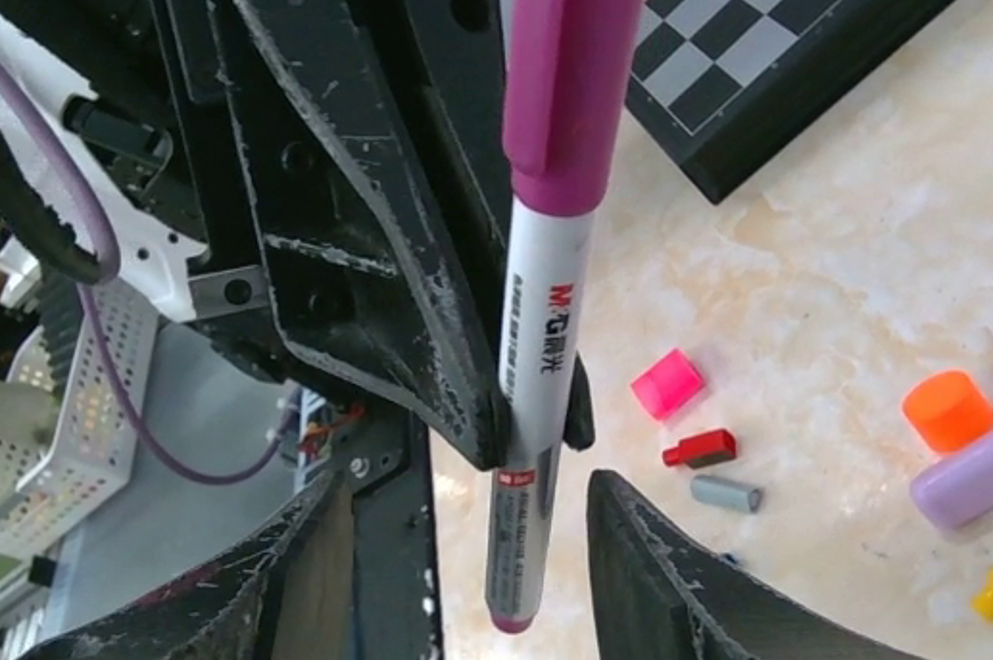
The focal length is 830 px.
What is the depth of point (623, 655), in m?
0.11
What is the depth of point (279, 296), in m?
0.17
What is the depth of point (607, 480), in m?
0.14
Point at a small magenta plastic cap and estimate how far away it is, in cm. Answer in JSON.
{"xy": [665, 386], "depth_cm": 41.8}
